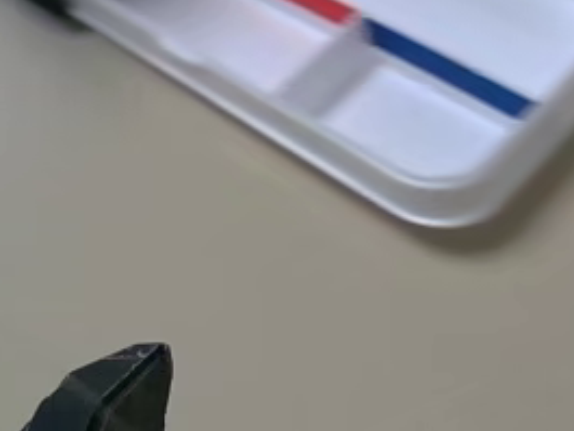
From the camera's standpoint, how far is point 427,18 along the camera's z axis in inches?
9.97

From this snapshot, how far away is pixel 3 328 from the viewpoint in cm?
23.2

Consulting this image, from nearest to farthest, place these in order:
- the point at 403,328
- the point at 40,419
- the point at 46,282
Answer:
the point at 40,419, the point at 403,328, the point at 46,282

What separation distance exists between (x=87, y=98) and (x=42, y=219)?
4.3 cm

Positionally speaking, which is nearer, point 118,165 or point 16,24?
point 118,165

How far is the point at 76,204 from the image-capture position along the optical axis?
0.814ft

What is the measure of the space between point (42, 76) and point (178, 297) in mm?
97

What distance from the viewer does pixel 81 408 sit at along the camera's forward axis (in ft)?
0.312

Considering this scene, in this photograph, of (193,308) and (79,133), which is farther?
(79,133)

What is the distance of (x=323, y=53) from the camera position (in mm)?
244

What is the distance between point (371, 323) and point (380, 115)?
64mm

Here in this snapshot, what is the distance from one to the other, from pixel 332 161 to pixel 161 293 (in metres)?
0.057

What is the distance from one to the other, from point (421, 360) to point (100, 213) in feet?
0.329

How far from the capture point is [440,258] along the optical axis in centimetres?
21.7

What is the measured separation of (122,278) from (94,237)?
1.7 cm

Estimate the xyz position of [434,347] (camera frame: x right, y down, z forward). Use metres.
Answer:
(0.035, 0.032, 0.203)

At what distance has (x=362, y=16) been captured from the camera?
0.252 meters

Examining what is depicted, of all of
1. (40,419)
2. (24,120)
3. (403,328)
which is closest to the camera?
(40,419)

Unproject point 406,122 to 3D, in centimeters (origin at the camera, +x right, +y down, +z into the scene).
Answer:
(3.3, -2.5, 23.9)

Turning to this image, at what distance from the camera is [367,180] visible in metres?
0.222

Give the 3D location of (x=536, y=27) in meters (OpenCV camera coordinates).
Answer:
(0.070, -0.052, 0.243)

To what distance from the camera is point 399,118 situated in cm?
24.1

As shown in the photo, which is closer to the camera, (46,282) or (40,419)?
(40,419)
